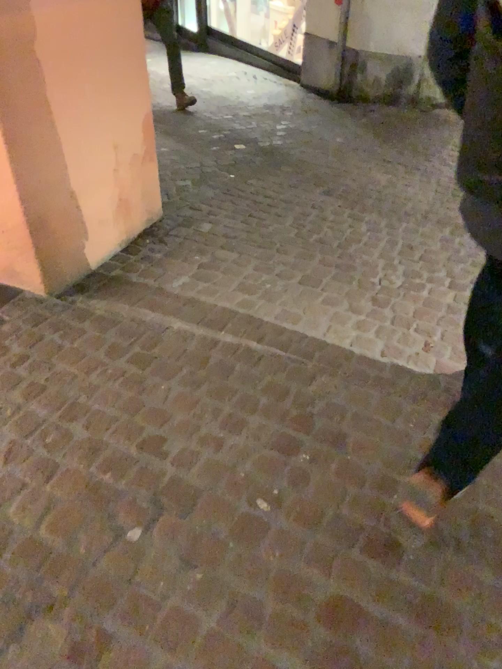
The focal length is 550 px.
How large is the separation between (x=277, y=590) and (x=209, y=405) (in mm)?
662

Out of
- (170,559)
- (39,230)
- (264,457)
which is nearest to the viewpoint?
(170,559)

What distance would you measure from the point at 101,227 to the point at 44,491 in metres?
1.35

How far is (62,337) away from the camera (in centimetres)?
208

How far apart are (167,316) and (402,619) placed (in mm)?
1389

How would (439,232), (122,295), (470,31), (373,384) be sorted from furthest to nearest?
1. (439,232)
2. (122,295)
3. (373,384)
4. (470,31)

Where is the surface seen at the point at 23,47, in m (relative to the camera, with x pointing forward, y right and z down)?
(1.85, -0.76, -0.94)

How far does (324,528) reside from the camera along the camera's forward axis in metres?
1.48

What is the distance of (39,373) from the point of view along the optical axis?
1903mm

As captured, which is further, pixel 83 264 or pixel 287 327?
pixel 83 264

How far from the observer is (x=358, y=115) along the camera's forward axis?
4.91 meters

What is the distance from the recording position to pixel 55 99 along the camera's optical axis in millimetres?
2031

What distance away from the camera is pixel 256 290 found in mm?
2451

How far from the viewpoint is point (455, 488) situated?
1.29 meters

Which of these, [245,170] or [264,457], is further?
[245,170]

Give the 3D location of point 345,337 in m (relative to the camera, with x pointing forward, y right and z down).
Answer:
(2.20, 0.38, 0.04)

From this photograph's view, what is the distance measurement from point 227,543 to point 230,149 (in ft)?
10.6

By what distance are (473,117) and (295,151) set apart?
3.19 meters

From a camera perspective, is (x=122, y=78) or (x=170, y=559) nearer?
(x=170, y=559)

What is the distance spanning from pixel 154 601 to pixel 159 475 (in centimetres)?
36

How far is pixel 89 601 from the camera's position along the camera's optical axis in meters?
1.29

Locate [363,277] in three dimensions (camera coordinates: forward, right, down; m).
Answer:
(2.61, 0.54, -0.24)

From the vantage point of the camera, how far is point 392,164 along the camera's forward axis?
3.88 m
